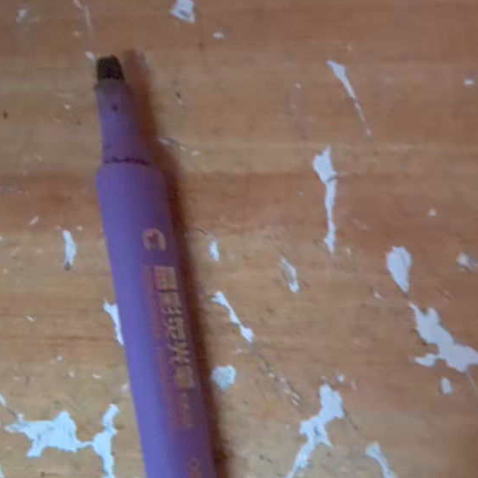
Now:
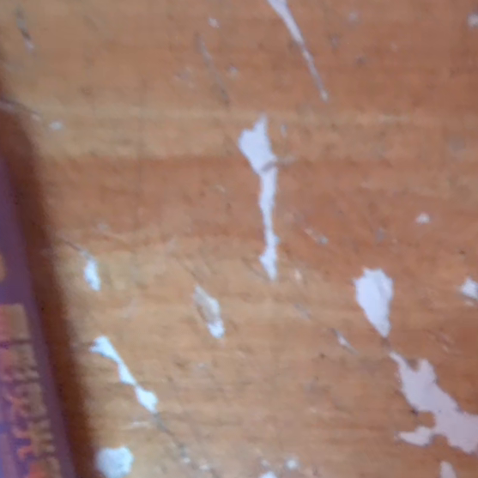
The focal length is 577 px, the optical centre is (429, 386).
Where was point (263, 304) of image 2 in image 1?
[325, 270]
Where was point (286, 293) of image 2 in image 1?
[340, 262]
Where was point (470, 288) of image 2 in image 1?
[463, 259]
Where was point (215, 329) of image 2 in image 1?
[293, 287]
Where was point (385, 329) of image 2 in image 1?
[406, 287]
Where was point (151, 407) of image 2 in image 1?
[249, 339]
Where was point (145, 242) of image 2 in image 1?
[249, 229]
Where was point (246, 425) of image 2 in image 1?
[311, 351]
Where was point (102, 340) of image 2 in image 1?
[219, 294]
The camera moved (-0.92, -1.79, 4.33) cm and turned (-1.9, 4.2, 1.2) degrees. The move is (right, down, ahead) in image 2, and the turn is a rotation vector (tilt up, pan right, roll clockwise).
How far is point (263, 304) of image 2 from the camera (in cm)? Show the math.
Match in image 1: (325, 270)
Lens distortion: small, but non-square pixels can throw off triangulation
Depth by eye ≈ 9.3 cm
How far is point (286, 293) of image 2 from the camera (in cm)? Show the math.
Match in image 1: (340, 262)
Lens distortion: small, but non-square pixels can throw off triangulation
Depth by eye ≈ 9.3 cm
